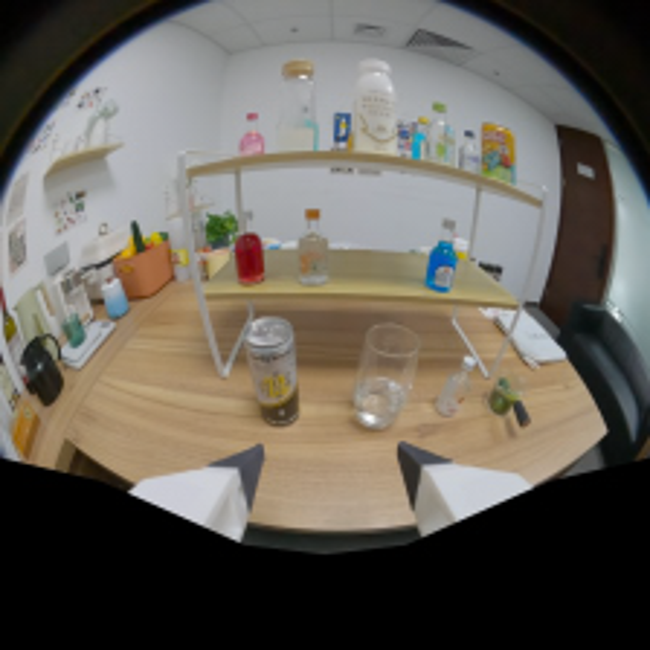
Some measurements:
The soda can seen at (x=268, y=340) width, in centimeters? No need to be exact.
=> Something like 5 cm.
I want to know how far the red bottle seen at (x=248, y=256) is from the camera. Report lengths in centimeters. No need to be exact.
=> Estimated at 31 cm.
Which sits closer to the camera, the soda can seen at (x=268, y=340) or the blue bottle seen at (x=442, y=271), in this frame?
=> The soda can, it seems.
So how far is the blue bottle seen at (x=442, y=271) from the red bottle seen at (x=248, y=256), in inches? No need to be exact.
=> Around 10 in.
